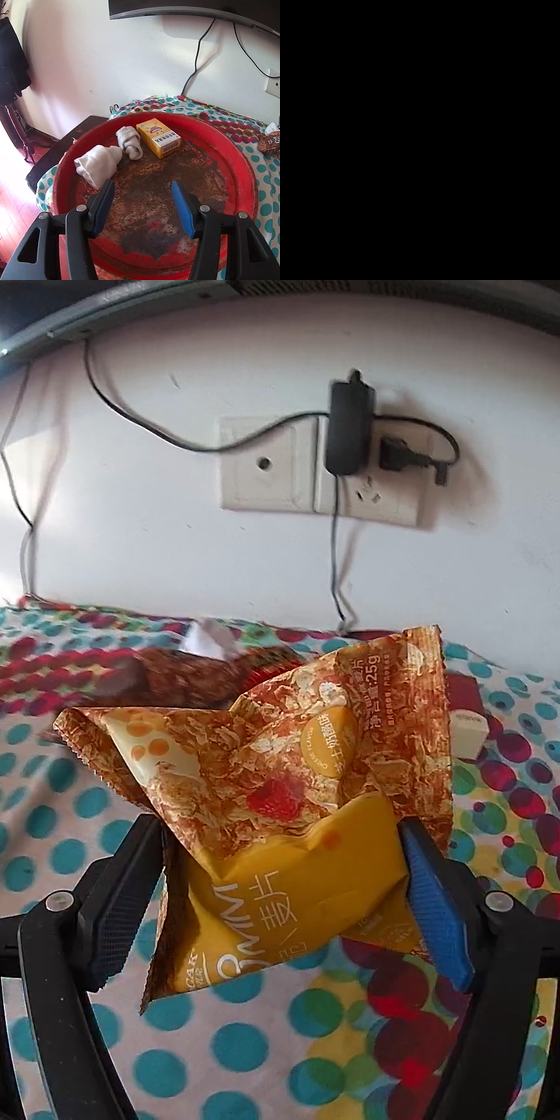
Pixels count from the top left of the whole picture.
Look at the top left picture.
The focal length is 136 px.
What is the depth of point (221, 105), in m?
0.401
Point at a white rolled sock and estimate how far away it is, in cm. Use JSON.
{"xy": [99, 164], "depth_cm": 18.9}
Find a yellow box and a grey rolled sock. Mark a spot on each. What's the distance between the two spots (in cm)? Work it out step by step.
Yellow box: at (158, 137), depth ≈ 24.9 cm
Grey rolled sock: at (129, 142), depth ≈ 23.7 cm
Gap across the image ≈ 5.4 cm
Depth gap = 24.9 - 23.7 = 1.2 cm
Total distance = sqrt(gap across the image^2 + depth gap^2) = sqrt(5.4^2 + 1.2^2) = 5.5 cm
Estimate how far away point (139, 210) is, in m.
0.176
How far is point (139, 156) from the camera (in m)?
0.246
